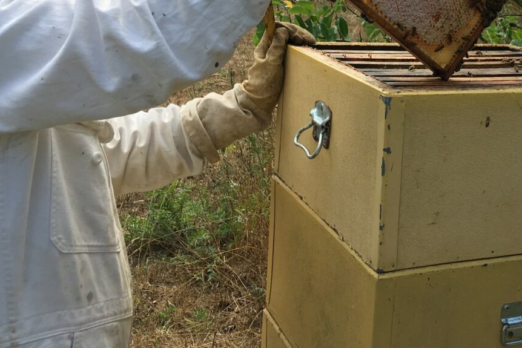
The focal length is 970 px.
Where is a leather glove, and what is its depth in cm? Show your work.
Position in the image: (243, 98)
Edge pixels: (195, 149), (304, 30)
Size in the image = √((304 - 195)² + (149 - 30)²) = 161 px
Physical size ≈ 30.1 cm
Depth = focal length × physical size / size in the image = 970 × 30.1 / 161 = 181.3 cm
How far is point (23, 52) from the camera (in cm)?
134.0
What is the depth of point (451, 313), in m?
1.40
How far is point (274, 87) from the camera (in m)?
1.74
